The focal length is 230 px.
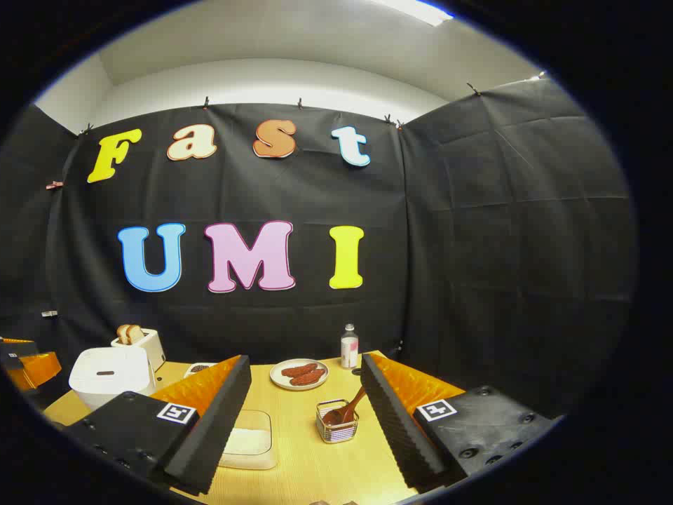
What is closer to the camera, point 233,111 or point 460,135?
point 233,111

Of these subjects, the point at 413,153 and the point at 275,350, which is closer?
the point at 275,350

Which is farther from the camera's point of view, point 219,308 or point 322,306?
point 322,306

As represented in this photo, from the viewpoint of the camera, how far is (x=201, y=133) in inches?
30.06

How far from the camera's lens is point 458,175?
95.7 centimetres

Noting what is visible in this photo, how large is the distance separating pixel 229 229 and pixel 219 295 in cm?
30.3

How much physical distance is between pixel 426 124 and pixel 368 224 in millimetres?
881

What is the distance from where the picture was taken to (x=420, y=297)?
105.3cm

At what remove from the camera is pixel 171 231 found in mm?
711

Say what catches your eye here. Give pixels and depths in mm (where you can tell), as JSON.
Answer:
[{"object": "wooden spoon", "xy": [349, 411], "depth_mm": 352}, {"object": "wooden table", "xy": [304, 449]}, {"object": "rice container", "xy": [250, 439]}]

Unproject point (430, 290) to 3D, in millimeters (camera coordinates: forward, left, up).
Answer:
(1039, -472, -206)

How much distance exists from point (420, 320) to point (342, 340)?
507mm

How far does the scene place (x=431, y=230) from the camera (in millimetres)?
1068

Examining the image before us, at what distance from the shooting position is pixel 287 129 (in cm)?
95.7

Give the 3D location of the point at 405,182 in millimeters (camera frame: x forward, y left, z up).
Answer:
(1246, -424, 469)

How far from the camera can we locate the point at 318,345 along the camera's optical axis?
92.6 centimetres

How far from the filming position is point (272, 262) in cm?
87.6

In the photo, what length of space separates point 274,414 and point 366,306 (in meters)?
0.697
